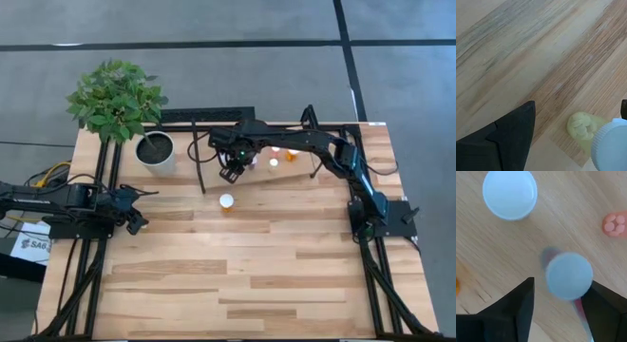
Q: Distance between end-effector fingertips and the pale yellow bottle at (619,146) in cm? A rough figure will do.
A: ~4cm
